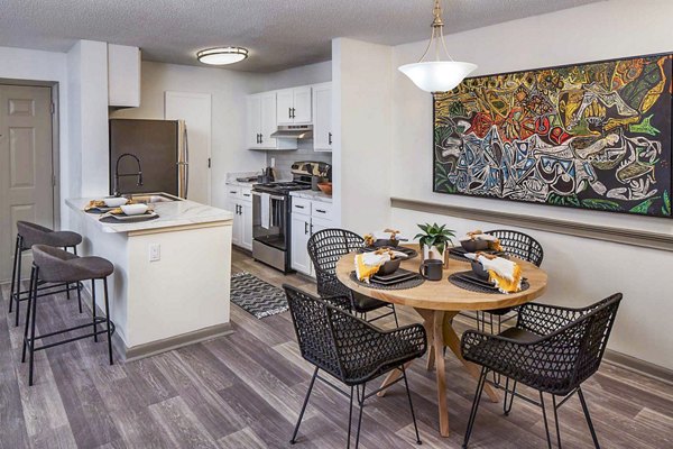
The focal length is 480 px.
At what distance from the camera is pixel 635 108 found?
3.07 m

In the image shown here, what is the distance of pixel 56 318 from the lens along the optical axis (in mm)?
4012

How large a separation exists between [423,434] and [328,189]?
3.06 m

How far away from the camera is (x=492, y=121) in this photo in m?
3.89

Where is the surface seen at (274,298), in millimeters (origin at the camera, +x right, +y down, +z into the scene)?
(-603, 711, 4637)

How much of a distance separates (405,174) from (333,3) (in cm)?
191

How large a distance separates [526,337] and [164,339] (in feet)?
7.98

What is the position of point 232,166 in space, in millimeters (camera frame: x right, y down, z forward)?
(-1448, -806, 6684)

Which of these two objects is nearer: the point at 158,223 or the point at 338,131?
the point at 158,223

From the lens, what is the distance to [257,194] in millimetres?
5875

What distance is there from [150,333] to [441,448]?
2117 mm

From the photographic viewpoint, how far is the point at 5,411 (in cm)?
265

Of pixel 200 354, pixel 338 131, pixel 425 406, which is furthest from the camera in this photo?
pixel 338 131

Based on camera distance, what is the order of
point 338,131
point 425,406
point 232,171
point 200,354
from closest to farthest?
point 425,406
point 200,354
point 338,131
point 232,171

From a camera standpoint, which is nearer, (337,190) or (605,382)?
(605,382)

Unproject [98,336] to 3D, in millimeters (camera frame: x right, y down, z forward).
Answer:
(-1800, 843, 3617)

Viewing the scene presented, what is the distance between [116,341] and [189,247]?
864mm

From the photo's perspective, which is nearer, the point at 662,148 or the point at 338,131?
the point at 662,148

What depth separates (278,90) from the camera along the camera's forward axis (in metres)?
5.97

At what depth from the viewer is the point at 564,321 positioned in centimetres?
252

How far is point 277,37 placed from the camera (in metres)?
4.43

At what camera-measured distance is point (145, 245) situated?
10.6 ft

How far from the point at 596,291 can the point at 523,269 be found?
96cm
